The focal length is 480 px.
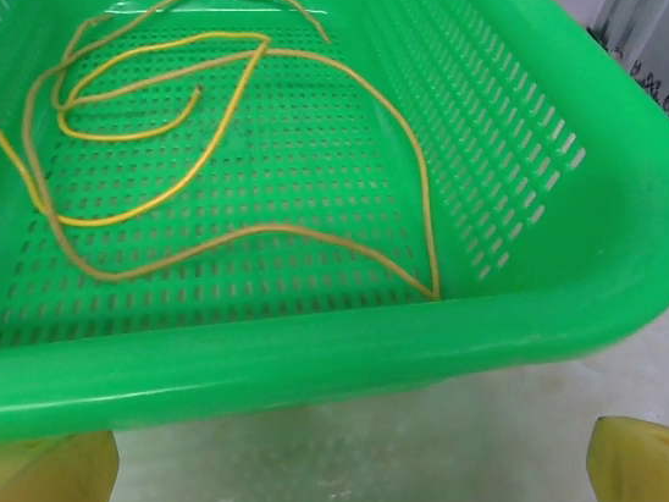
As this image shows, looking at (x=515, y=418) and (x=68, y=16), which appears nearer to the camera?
(x=515, y=418)

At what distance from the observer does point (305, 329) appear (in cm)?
8.2

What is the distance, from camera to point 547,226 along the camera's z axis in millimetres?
151

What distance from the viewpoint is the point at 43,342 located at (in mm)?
181

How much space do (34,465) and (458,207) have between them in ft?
0.583

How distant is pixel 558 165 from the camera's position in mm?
151

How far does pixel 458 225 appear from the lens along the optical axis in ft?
0.682

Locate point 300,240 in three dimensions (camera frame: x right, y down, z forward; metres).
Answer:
(-0.015, -0.005, 0.217)

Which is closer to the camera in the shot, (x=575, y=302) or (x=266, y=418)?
(x=575, y=302)

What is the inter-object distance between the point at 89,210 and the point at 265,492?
15.0cm

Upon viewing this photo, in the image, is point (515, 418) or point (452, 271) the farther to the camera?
point (452, 271)

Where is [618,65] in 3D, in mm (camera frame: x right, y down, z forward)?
(88, -57, 145)

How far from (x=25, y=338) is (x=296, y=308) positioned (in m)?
0.101

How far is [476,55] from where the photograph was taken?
0.655ft

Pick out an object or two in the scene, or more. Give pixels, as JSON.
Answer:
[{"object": "yellow cables", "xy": [254, 230]}]

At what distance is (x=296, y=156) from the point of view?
255 millimetres

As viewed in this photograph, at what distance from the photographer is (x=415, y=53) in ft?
0.843

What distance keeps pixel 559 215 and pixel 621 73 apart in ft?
0.152
